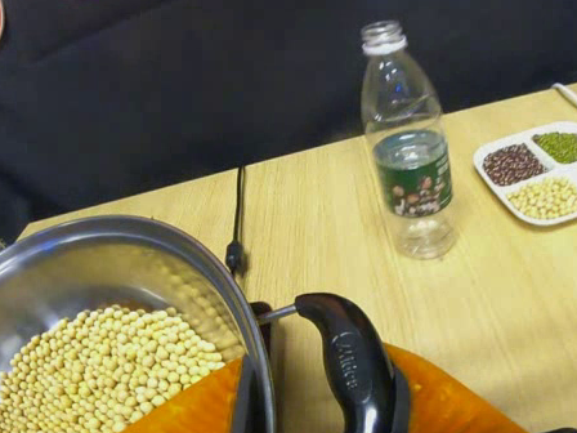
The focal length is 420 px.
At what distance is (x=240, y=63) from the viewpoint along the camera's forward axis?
0.581 meters

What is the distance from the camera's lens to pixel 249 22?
536 millimetres

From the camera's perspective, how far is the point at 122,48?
56.1cm

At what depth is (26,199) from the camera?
2.596 feet

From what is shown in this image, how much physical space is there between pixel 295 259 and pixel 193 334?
23.4cm

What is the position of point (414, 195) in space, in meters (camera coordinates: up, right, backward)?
(0.019, 0.097, -0.319)

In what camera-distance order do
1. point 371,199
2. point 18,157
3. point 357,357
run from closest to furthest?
point 357,357 → point 371,199 → point 18,157

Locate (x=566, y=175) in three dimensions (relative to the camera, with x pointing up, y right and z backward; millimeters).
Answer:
(44, 273, -352)

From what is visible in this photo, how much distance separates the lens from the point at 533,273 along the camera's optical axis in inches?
11.92

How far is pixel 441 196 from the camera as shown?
322 mm

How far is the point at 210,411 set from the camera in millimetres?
103

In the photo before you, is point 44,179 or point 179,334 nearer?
point 179,334

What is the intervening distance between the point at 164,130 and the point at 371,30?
48.4 centimetres

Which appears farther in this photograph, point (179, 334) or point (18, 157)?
point (18, 157)

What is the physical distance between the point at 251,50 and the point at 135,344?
49.8 cm

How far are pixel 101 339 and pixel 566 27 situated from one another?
0.752 metres

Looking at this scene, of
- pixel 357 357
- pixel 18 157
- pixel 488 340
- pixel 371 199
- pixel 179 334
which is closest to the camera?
pixel 357 357

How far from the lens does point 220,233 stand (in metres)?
0.522

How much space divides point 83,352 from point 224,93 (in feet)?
1.644

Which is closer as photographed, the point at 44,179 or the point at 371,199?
the point at 371,199

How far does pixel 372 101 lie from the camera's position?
286 mm

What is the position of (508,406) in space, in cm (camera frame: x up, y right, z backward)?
(-14.2, 14.2, -22.4)

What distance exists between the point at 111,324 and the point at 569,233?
368mm
